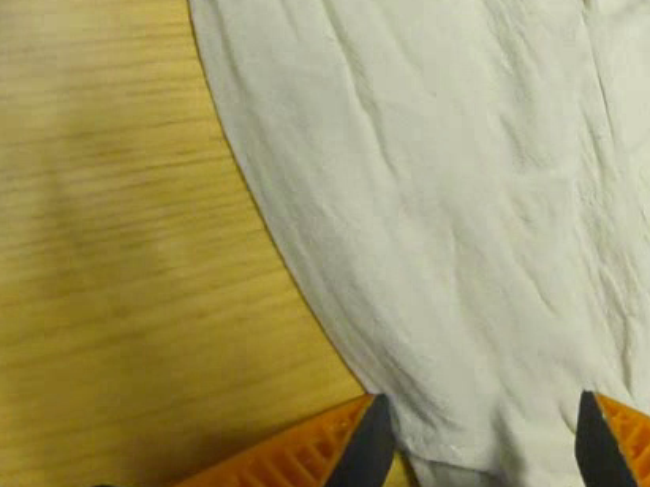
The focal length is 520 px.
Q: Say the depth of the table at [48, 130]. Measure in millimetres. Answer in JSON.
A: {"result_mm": 111}
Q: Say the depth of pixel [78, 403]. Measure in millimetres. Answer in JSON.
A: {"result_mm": 112}
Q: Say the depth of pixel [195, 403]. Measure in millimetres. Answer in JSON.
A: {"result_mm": 127}
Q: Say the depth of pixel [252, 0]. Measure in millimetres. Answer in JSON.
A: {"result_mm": 134}
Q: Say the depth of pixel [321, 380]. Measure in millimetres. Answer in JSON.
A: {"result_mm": 146}
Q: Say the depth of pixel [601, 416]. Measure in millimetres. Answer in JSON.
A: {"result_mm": 118}
